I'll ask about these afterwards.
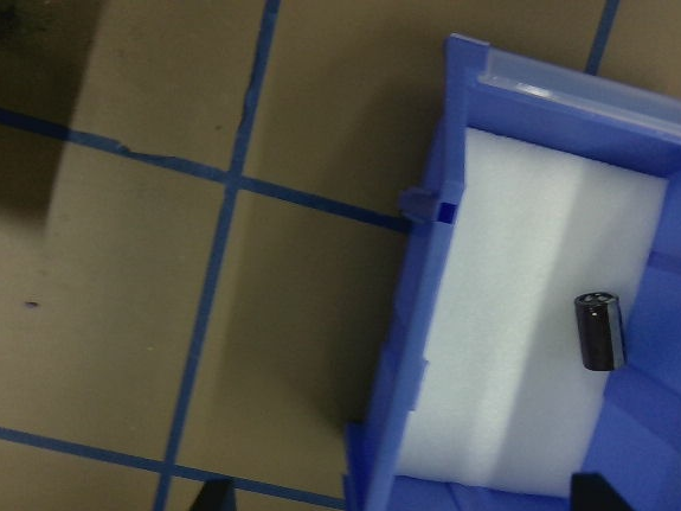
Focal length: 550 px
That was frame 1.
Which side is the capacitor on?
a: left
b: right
b: right

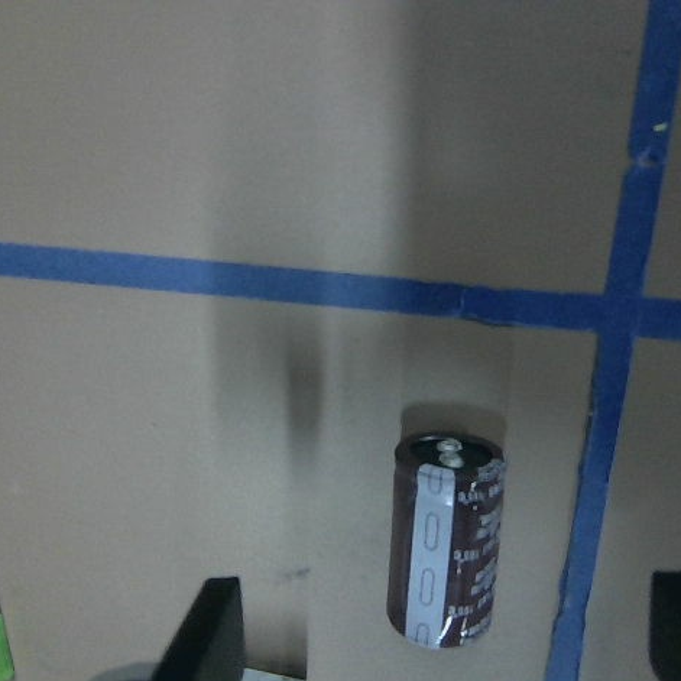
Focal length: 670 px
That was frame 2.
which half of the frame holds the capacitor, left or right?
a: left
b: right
b: right

